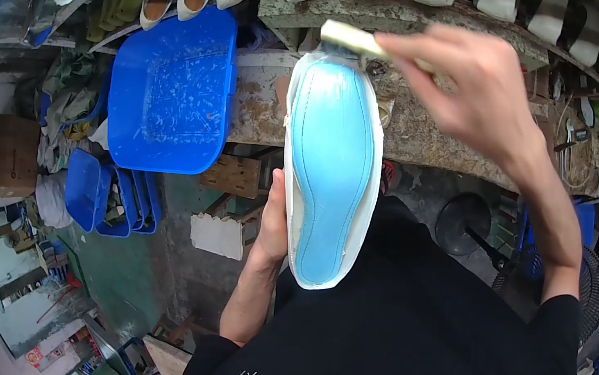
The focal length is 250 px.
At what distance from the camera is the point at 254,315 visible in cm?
36.4

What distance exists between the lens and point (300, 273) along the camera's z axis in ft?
0.931

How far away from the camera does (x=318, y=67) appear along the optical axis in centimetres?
20.6

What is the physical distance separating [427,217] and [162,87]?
1.550m

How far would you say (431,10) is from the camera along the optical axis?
0.362 metres

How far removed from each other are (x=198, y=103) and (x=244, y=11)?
0.357m

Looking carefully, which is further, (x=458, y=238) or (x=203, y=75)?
(x=458, y=238)

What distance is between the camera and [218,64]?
2.526ft

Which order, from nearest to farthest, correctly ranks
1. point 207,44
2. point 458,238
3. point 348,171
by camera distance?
1. point 348,171
2. point 207,44
3. point 458,238

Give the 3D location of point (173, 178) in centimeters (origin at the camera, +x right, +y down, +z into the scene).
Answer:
(-97.5, -6.5, 177.7)

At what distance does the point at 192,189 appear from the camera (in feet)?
5.735

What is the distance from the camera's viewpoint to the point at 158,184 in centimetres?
177.1

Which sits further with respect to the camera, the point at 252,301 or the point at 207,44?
the point at 207,44

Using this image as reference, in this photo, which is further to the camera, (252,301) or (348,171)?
(252,301)

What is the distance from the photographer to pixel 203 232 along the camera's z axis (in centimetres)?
123.0

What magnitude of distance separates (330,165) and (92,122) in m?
1.519

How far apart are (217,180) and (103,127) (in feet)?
2.403

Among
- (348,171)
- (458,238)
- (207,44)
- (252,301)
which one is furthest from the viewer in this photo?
(458,238)

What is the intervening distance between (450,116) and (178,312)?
2.669 m

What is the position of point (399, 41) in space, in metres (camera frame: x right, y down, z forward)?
(0.073, -0.110, 0.156)

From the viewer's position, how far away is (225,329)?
375 mm

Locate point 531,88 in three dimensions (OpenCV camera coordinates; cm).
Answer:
(71.5, -31.4, 48.9)

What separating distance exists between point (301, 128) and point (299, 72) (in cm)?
5.1
